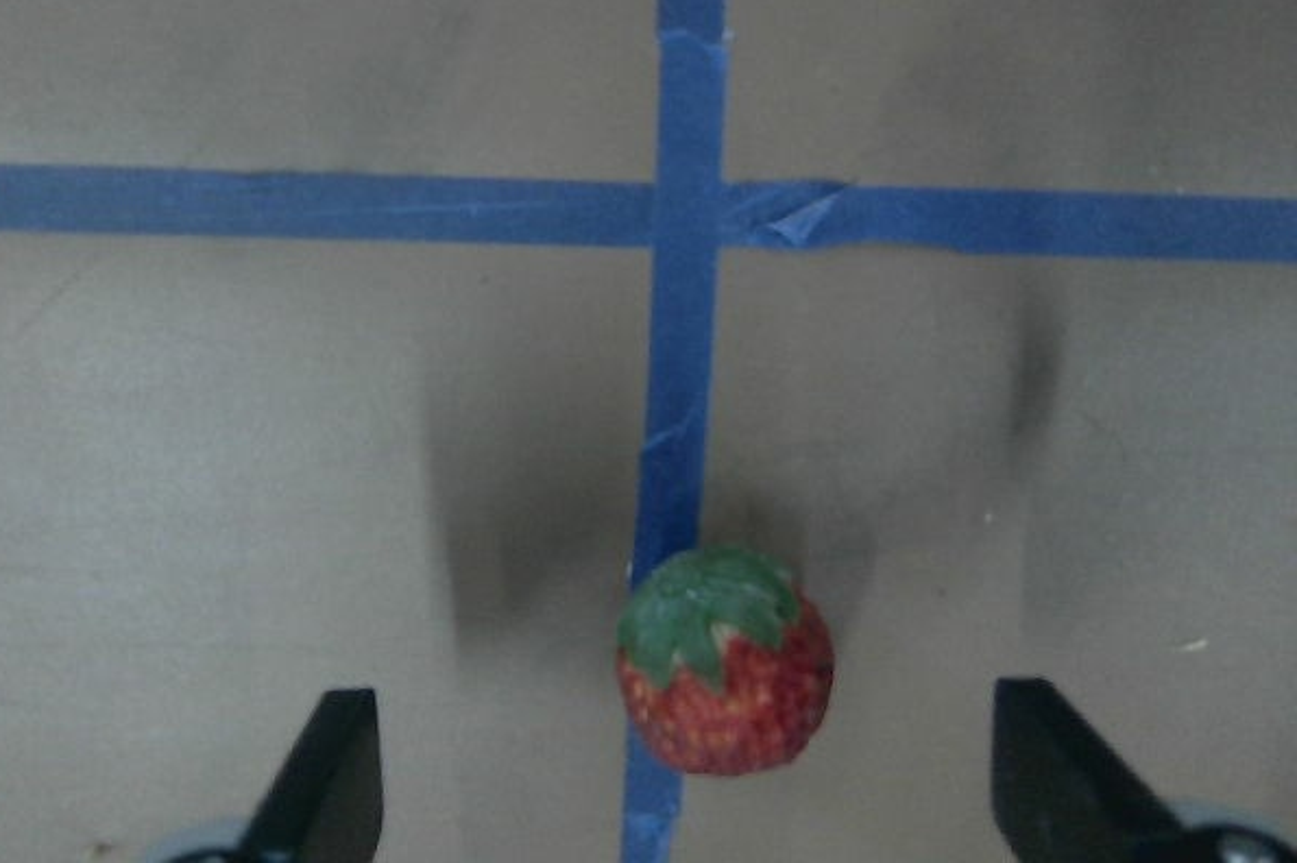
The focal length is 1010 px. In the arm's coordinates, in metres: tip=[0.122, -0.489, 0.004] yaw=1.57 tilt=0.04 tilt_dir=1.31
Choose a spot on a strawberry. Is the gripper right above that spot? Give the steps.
Strawberry: pixel (722, 639)
Going straight down, the gripper lands at: (679, 707)
Offset right in the image: about 0.004 m
Offset up in the image: about 0.019 m
Image right, in the arm's axes = (cos(yaw), sin(yaw)) = (cos(1.57), sin(1.57)) = (0.001, 1.000)
Image up, in the arm's axes = (-sin(yaw), cos(yaw)) = (-1.000, 0.001)
Move = offset right * image right + offset up * image up = 0.004 * (0.001, 1.000) + 0.019 * (-1.000, 0.001) = (-0.019, 0.004) m
Target = tip + move = (0.122, -0.489) + (-0.019, 0.004) = (0.103, -0.485) m
Distance to move = sqrt((-0.019)^2 + 0.004^2) = 0.019 m
Lined up (within 0.02 m)? 0.019 < 0.02, so yes
